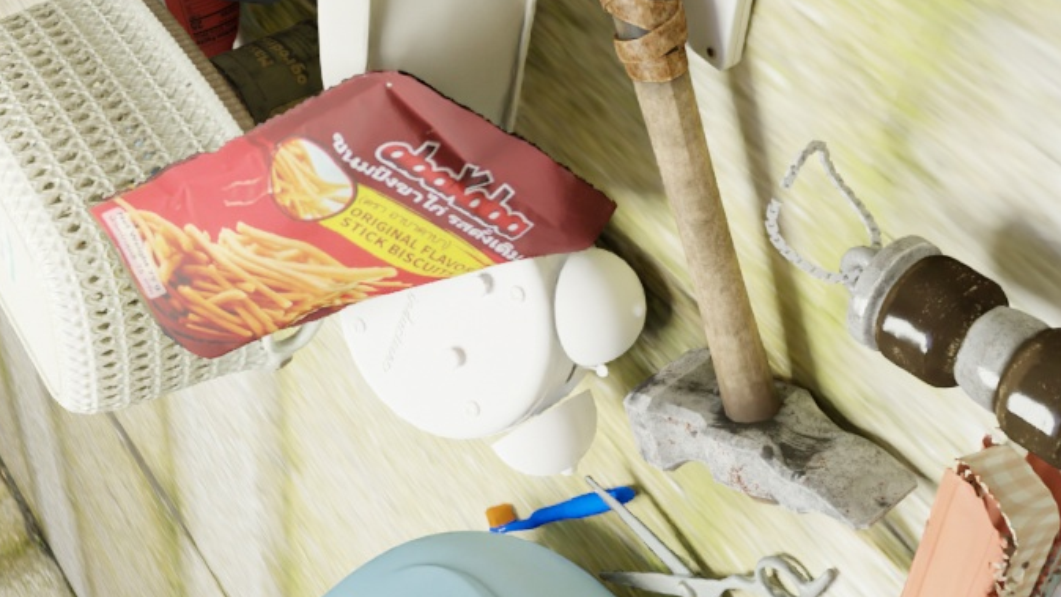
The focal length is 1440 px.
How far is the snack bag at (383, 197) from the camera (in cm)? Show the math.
Edge pixels: (148, 308), (586, 180)
True span across the line of sight ≈ 19.5 cm
Span in the image = √((586 − 148)² + (308 − 180)²) = 456 px
Depth = focal length × true span / span in the image = 1440 × 19.5 / 456 = 61.6 cm
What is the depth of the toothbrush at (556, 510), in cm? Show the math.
Edge pixels: (489, 528), (637, 494)
True span across the line of sight ≈ 8.3 cm
Span in the image = √((637 − 489)² + (528 − 494)²) = 152 px
Depth = focal length × true span / span in the image = 1440 × 8.3 / 152 = 78.6 cm
